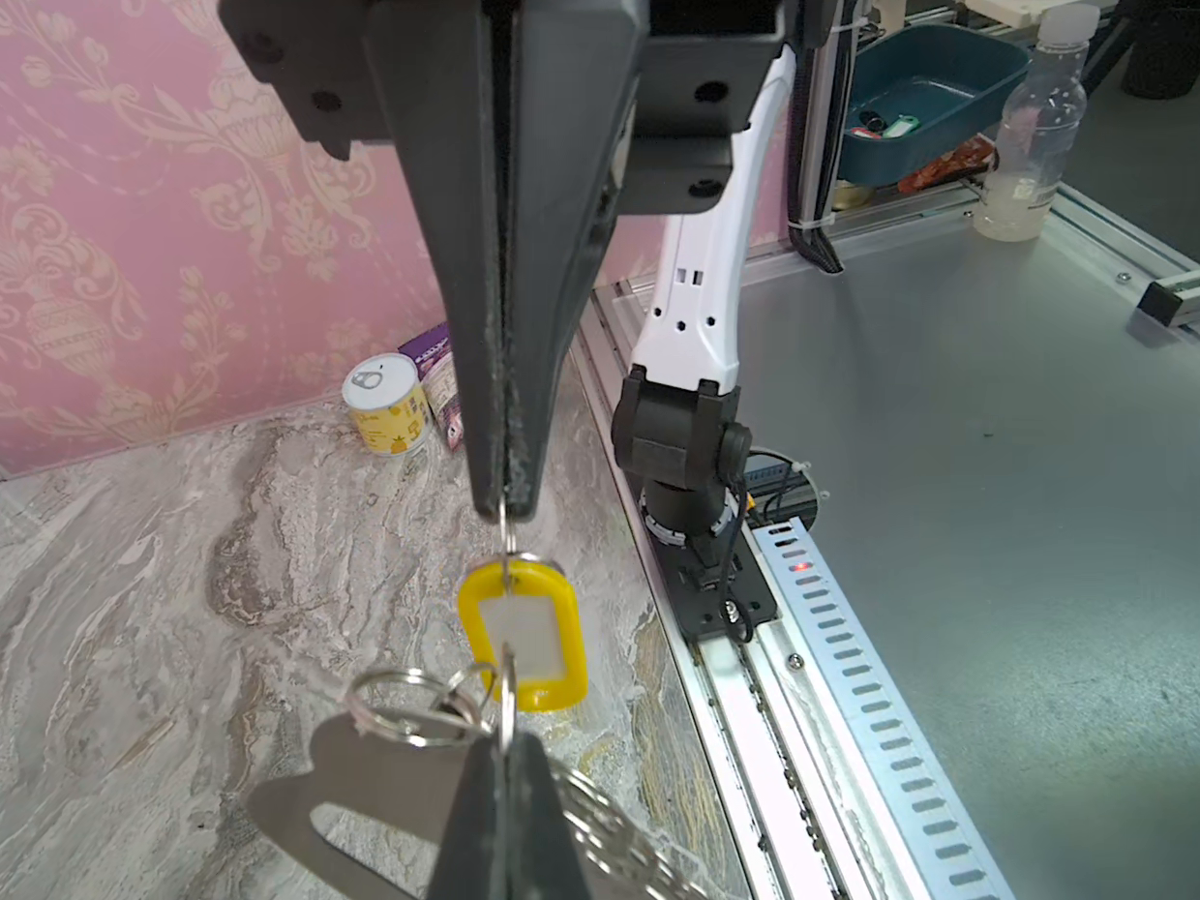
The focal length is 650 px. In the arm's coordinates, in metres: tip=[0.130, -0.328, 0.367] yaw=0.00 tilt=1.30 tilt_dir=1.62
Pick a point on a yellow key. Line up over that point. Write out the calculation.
Yellow key: pixel (532, 617)
Where the gripper would land: below the picture
Gap right in the picture ≈ 0.005 m
Gap up in the picture ≈ 0.027 m
Picture right, in the arm's axes = (cos(yaw), sin(yaw)) = (cos(0.00), sin(0.00)) = (1.000, 0.000)
Picture up, in the arm's axes = (-sin(yaw), cos(yaw)) = (0.000, 1.000)
Move = gap right × picture right + gap up × picture up = 0.005 × (1.000, 0.000) + 0.027 × (0.000, 1.000) = (0.005, 0.027) m
Target = tip + move = (0.130, -0.328) + (0.005, 0.027) = (0.135, -0.301) m
Distance to move = √(0.005² + 0.027²) = 0.027 m
Lined up to begin with (within 0.02 m)? 0.027 ≥ 0.02, so no
